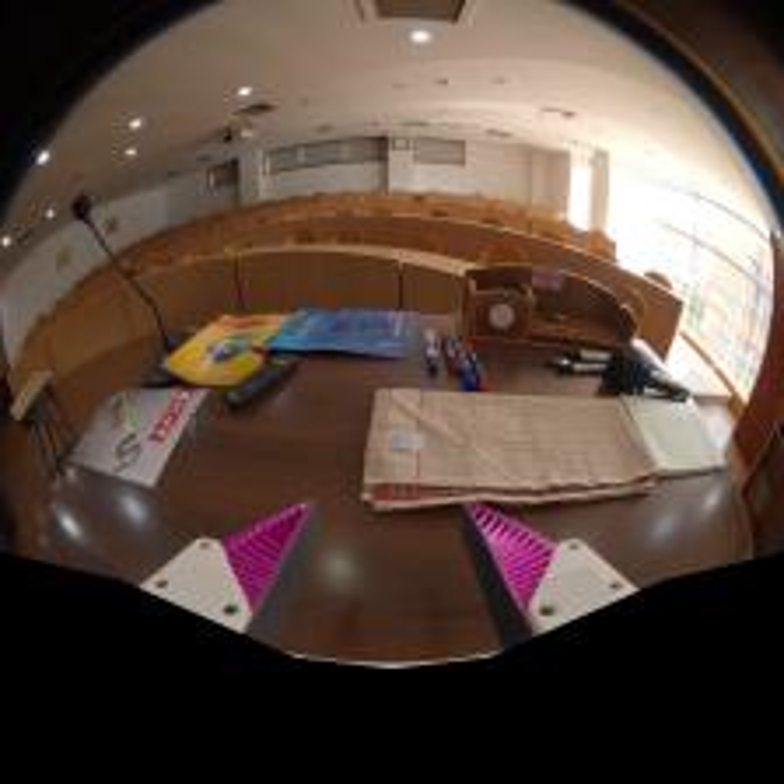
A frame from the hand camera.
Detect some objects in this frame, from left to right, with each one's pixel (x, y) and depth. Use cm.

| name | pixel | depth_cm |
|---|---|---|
| yellow magazine | [229, 348] | 55.9 |
| wooden chair | [239, 246] | 312.0 |
| black remote control | [274, 365] | 48.5 |
| blue booklet | [372, 334] | 59.0 |
| wooden chair | [425, 243] | 234.2 |
| wooden chair | [498, 253] | 228.5 |
| wooden desk organizer | [516, 302] | 52.4 |
| black microphone | [624, 369] | 43.4 |

